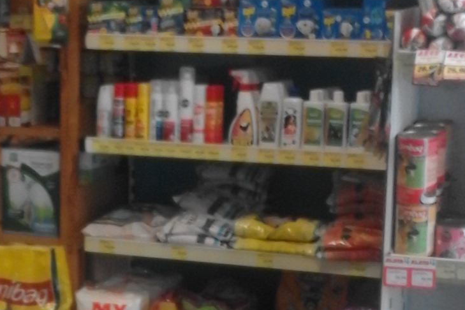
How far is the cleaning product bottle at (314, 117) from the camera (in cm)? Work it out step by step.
Endpoints: (315, 88), (312, 147)
Actual span: about 16.6 cm
Span in the image = sqrt((315 - 312)^2 + (147 - 88)^2) = 59 px
Focal length: about 1360 px
Depth = focal length * actual span / span in the image = 1360 * 16.6 / 59 = 382.6 cm
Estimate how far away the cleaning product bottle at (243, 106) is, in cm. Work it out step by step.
Endpoints: (244, 68), (243, 145)
Actual span: about 22.2 cm
Span in the image = sqrt((244 - 243)^2 + (145 - 68)^2) = 77 px
Depth = focal length * actual span / span in the image = 1360 * 22.2 / 77 = 392.1 cm
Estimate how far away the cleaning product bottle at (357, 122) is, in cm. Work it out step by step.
Endpoints: (361, 90), (357, 148)
Actual span: about 16.1 cm
Span in the image = sqrt((361 - 357)^2 + (148 - 90)^2) = 58 px
Depth = focal length * actual span / span in the image = 1360 * 16.1 / 58 = 377.5 cm
